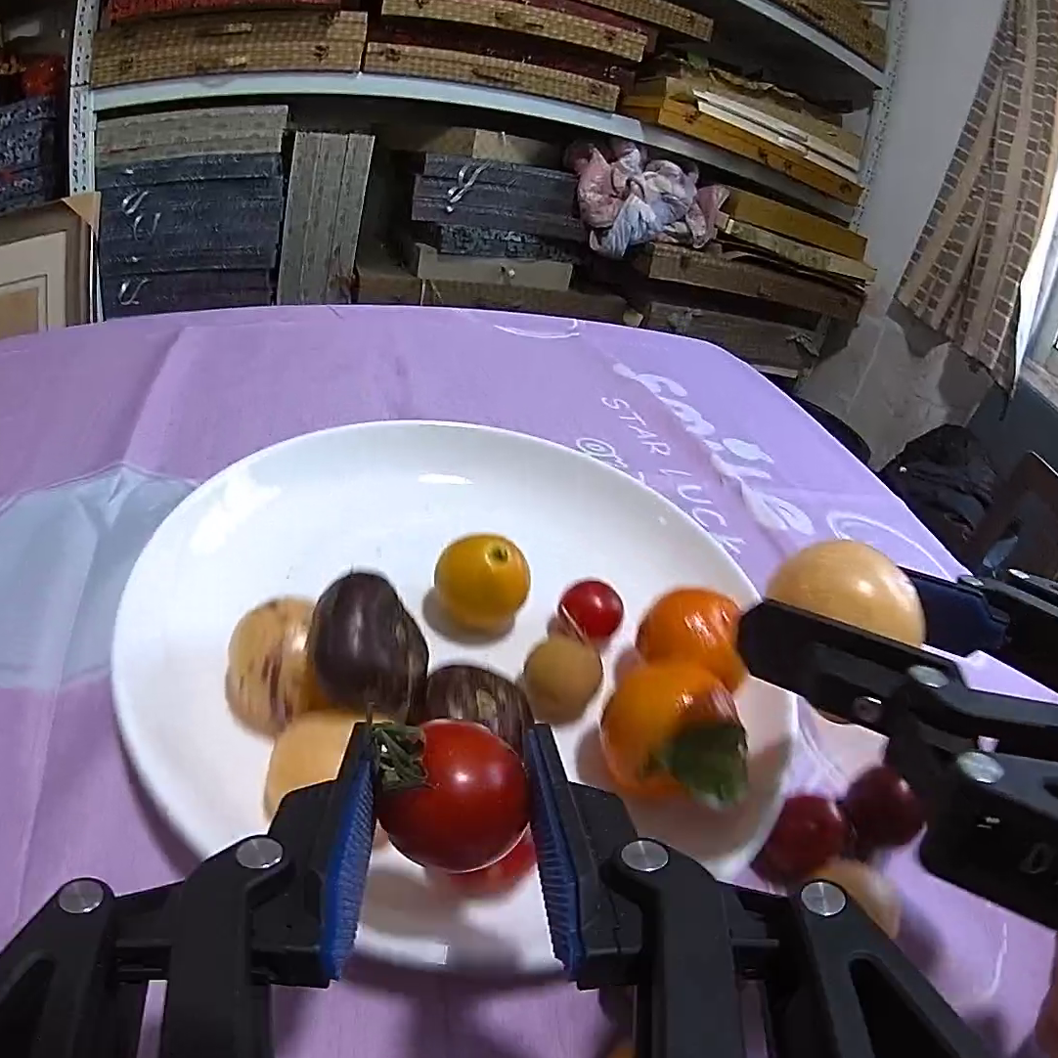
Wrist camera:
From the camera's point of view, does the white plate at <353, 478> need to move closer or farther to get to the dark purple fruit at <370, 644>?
Closer
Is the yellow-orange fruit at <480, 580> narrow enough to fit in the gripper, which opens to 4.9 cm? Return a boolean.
True
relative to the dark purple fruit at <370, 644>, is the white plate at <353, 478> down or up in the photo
Up
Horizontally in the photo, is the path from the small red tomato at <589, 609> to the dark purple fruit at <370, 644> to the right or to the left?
Left
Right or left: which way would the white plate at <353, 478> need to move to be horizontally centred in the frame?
Right
